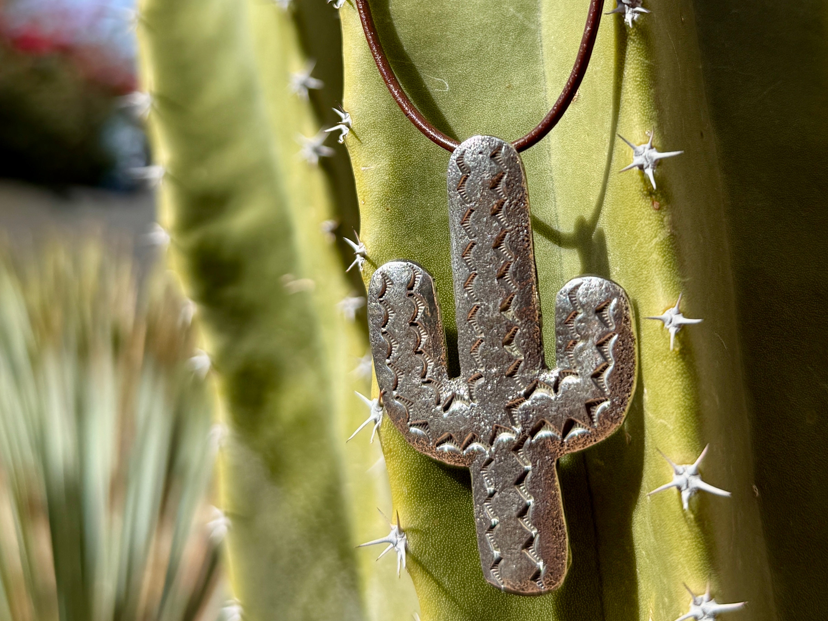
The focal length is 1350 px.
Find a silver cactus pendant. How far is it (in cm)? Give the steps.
Position in the image: (503, 369)
Opposite edges: (468, 141), (534, 593)
Size in pixels = sqrt((534 - 468)**2 + (593 - 141)**2) = 457 px
Physical size ~ 5.6 cm
Depth = focal length * physical size / size in pixels = 1350 * 5.6 / 457 = 16.5 cm
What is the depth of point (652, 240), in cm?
15.8
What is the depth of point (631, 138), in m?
0.158
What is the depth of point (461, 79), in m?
0.180
